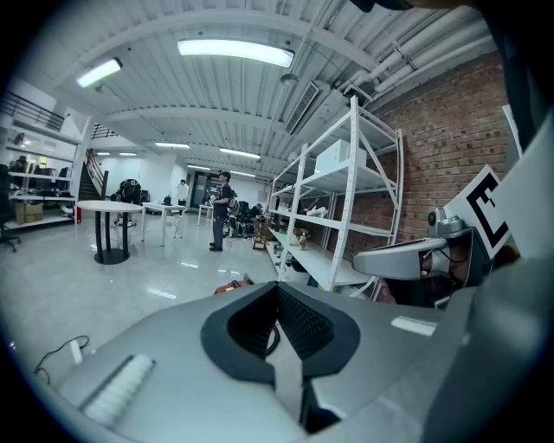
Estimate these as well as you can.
For the spot at pixel 329,188 versus the spot at pixel 271,255, closer to the camera is the spot at pixel 329,188.
The spot at pixel 208,215 lies at roughly 5.32m from the camera.
distance from the spot at pixel 311,284 to the spot at pixel 220,105 is roughly 3.37m
The spot at pixel 297,258 appears at a camera distance of 1.31m.
In camera coordinates, the spot at pixel 265,168 has a depth of 5.38m.
Weighing the spot at pixel 220,105 against the spot at pixel 311,284 for camera distance, the nearer is the spot at pixel 311,284.
